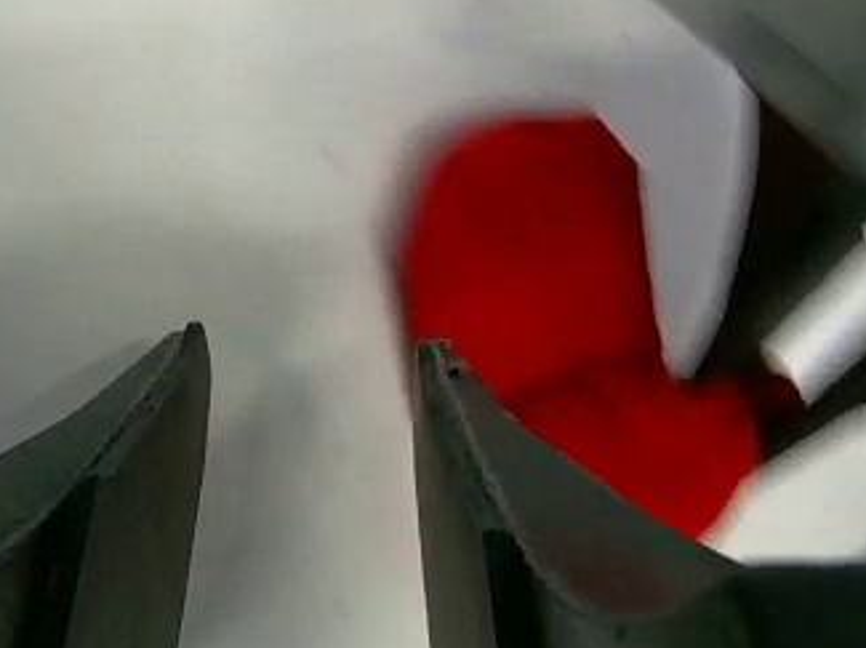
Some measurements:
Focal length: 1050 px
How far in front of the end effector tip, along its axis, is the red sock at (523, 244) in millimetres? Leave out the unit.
53
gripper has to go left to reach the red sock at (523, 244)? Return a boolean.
False
